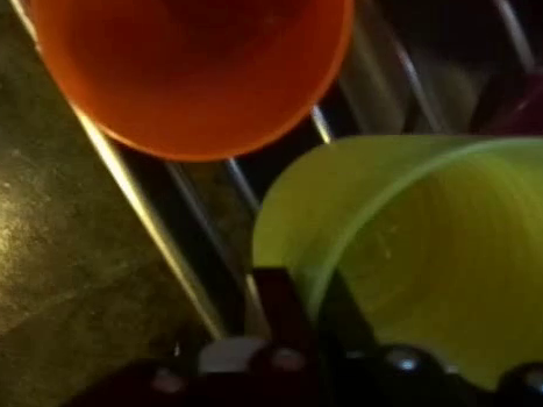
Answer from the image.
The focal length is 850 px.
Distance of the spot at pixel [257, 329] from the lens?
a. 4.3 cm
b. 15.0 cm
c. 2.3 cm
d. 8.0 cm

b

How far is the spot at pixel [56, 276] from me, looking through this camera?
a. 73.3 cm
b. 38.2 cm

b

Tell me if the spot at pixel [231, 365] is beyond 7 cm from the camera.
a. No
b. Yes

b

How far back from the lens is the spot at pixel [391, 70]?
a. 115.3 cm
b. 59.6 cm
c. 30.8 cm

c

